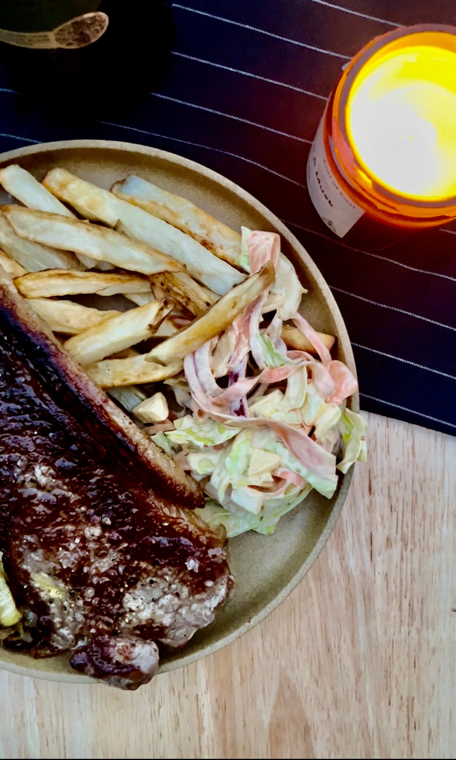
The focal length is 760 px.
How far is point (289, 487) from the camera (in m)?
0.333
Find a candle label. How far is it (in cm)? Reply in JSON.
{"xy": [328, 190], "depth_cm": 32.4}
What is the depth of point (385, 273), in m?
0.362
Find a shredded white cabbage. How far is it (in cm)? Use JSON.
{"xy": [264, 410], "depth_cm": 33.3}
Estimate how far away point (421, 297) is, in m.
0.365
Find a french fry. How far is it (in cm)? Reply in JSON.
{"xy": [143, 228], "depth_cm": 32.8}
